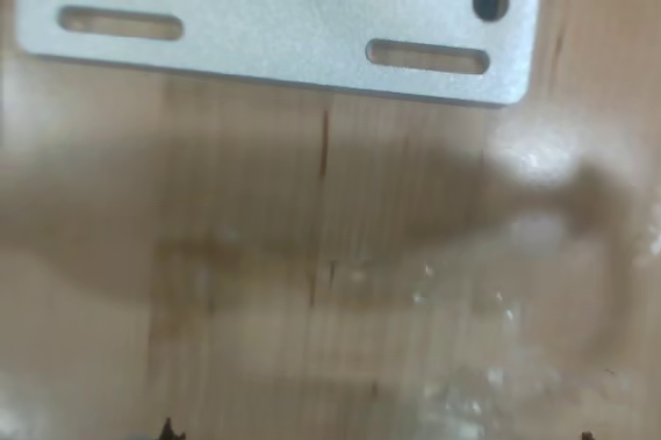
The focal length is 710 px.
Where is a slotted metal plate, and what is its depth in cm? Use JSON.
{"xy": [279, 40], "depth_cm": 16.1}
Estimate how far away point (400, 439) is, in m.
0.184
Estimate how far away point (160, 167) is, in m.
0.170
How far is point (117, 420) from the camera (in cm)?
18.2
